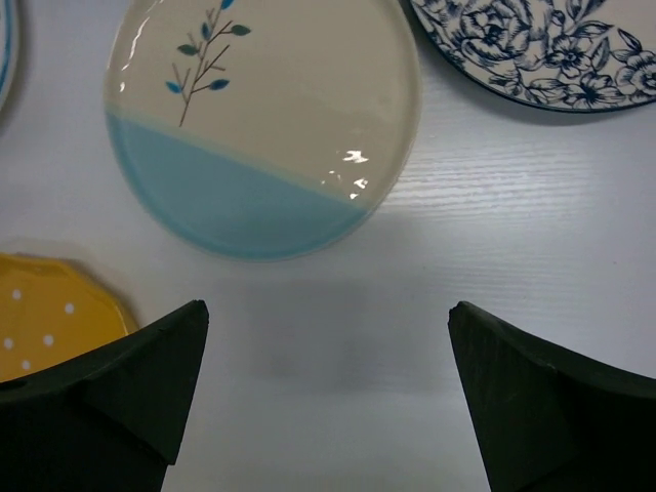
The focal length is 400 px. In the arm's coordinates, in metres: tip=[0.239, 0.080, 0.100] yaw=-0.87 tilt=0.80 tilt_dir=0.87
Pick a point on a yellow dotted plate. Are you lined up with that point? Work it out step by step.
Yellow dotted plate: pixel (57, 317)
Going straight down, the gripper lands at: (360, 272)
Offset right in the image ≈ -0.223 m
Offset up in the image ≈ -0.036 m
Image right, in the arm's axes = (cos(yaw), sin(yaw)) = (cos(-0.87), sin(-0.87)) = (0.645, -0.764)
Image up, in the arm's axes = (-sin(yaw), cos(yaw)) = (0.764, 0.645)
Move = offset right × image right + offset up × image up = -0.223 × (0.645, -0.764) + (-0.036) × (0.764, 0.645) = (-0.171, 0.147) m
Goal = tip + move = (0.239, 0.080) + (-0.171, 0.147) = (0.068, 0.227) m
Length of the move = √((-0.171)² + 0.147²) = 0.225 m
Lined up (within 0.02 m)? 0.225 ≥ 0.02, so no
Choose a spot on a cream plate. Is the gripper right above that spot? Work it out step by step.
Cream plate: pixel (262, 118)
Going straight down, the gripper lands at: (360, 272)
Offset right in the image ≈ -0.063 m
Offset up in the image ≈ 0.100 m
Image right, in the arm's axes = (cos(yaw), sin(yaw)) = (cos(-0.87), sin(-0.87)) = (0.645, -0.764)
Image up, in the arm's axes = (-sin(yaw), cos(yaw)) = (0.764, 0.645)
Move = offset right × image right + offset up × image up = -0.063 × (0.645, -0.764) + 0.100 × (0.764, 0.645) = (0.036, 0.113) m
Goal = tip + move = (0.239, 0.080) + (0.036, 0.113) = (0.275, 0.193) m
Length of the move = √(0.036² + 0.113²) = 0.119 m
Lined up (within 0.02 m)? 0.119 ≥ 0.02, so no
